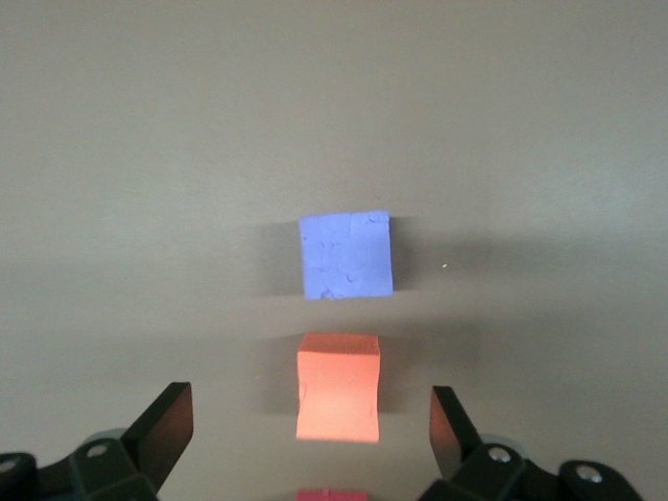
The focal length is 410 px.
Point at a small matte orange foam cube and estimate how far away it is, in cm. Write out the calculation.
Location: (337, 364)
Endpoints: (298, 387), (376, 388)
Span in the image = √((376 − 298)² + (388 − 387)²) = 78 px
True span ≈ 5.5 cm
Distance = focal length × true span ÷ span in the image = 410 × 5.5 ÷ 78 = 28.9 cm
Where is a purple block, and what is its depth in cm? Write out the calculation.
Location: (347, 260)
Endpoints: (303, 258), (389, 253)
Span in the image = √((389 − 303)² + (258 − 253)²) = 86 px
True span ≈ 5.9 cm
Distance = focal length × true span ÷ span in the image = 410 × 5.9 ÷ 86 = 28.1 cm
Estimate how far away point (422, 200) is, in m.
0.331
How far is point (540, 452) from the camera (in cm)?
33.8
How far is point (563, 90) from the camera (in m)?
0.322
